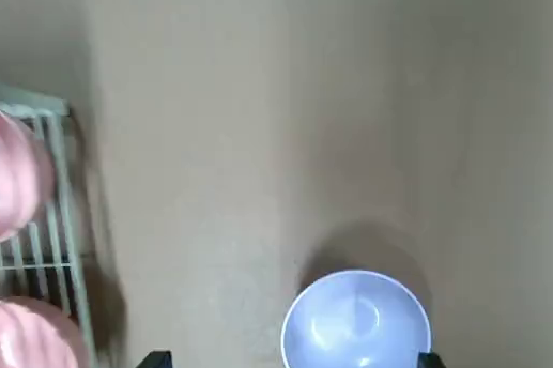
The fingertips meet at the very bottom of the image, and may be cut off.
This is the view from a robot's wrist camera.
The range from the camera to the bowl at (356, 331) is 415 millimeters.
With respect to the fingers, the bowl at (356, 331) is located on the right.
